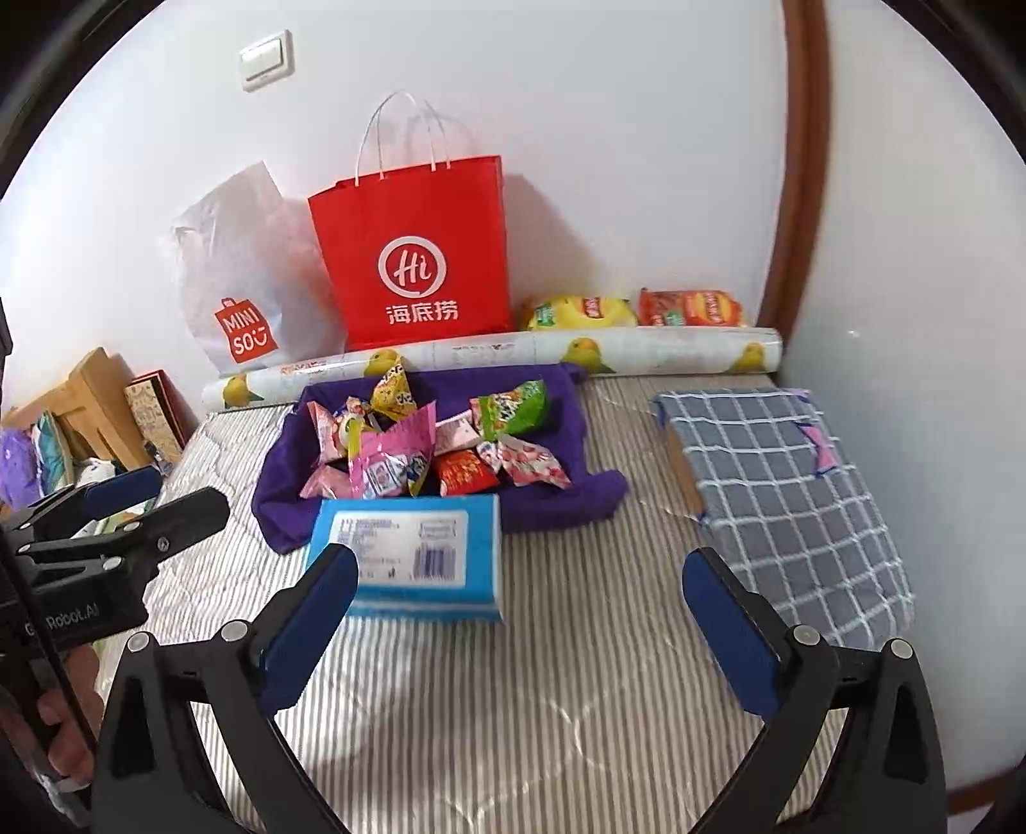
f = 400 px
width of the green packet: 4.7 cm
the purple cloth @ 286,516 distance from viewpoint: 33.0 cm
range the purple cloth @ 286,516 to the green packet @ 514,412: 25.2 cm
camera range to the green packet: 39.5 cm
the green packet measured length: 8.2 cm
